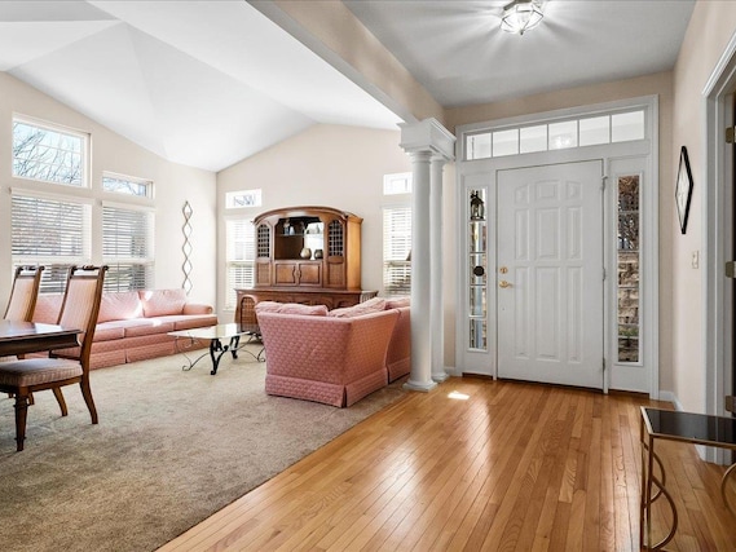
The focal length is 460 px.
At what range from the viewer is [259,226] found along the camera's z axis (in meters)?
7.11

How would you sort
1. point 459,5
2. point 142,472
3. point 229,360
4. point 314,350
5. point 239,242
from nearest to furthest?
point 142,472, point 459,5, point 314,350, point 229,360, point 239,242

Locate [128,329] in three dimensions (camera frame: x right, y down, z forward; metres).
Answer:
(-2.87, 0.64, 5.48)

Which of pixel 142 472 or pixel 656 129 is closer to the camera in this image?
pixel 142 472

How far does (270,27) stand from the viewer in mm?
3846

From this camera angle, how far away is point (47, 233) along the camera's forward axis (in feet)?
18.5

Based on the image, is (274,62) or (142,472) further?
(274,62)

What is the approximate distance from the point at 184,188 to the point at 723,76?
6886mm

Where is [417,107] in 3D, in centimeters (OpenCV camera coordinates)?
(45, -152, 416)

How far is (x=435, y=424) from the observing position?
3.30 m

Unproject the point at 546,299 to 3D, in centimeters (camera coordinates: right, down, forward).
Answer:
(169, 22, 435)

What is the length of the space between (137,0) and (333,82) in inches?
76.5

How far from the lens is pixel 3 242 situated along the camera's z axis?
5216 mm

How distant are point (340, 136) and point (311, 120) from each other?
543 mm

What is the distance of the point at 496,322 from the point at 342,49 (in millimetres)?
2915

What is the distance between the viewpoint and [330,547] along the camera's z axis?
1.81 m

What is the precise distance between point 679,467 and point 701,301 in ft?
3.11

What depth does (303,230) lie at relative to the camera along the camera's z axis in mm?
6979

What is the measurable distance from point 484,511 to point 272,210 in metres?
5.92

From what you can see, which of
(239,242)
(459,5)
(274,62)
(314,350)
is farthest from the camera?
(239,242)

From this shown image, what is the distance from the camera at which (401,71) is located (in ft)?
12.6

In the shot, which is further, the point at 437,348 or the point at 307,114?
the point at 307,114

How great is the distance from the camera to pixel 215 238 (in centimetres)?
792
